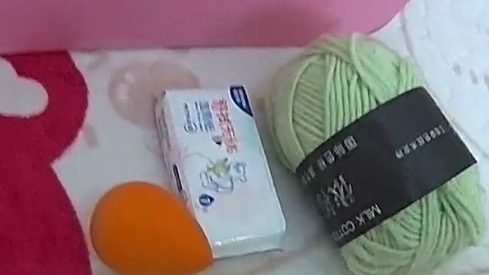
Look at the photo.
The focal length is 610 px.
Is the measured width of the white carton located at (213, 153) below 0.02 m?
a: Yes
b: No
b: No

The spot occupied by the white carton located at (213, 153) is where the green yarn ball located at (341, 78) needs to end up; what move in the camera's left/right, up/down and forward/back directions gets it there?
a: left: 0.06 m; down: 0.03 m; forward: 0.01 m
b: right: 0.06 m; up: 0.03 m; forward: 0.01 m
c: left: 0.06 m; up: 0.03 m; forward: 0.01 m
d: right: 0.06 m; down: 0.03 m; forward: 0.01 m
a: left: 0.06 m; down: 0.03 m; forward: 0.01 m

